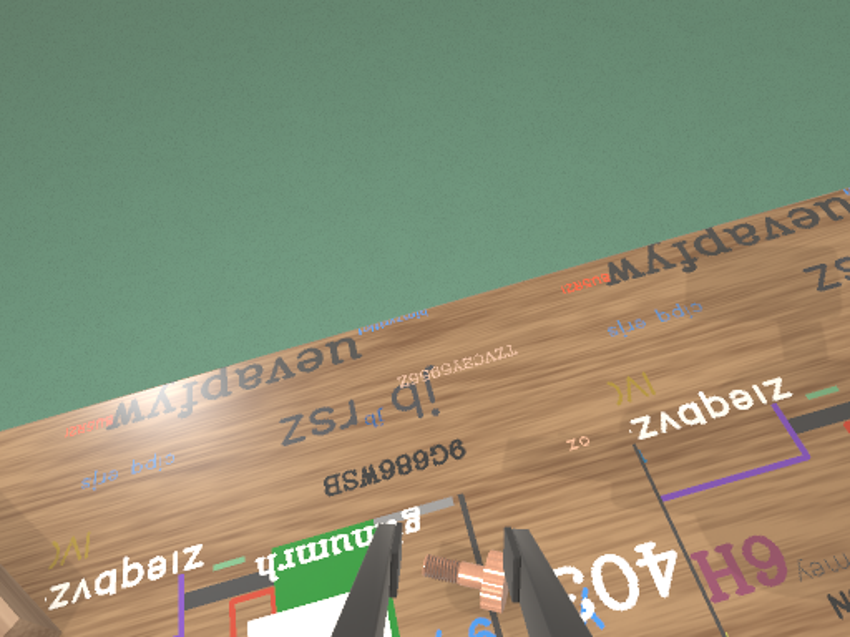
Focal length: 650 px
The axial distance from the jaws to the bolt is 2.2 inches.
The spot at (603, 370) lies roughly 5.3 inches from the fingertips.
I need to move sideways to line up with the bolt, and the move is 0.4 inches right.
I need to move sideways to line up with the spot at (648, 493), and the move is 2.9 inches right.
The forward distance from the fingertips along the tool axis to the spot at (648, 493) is 3.1 inches.
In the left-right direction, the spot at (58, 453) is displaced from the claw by 6.9 inches left.
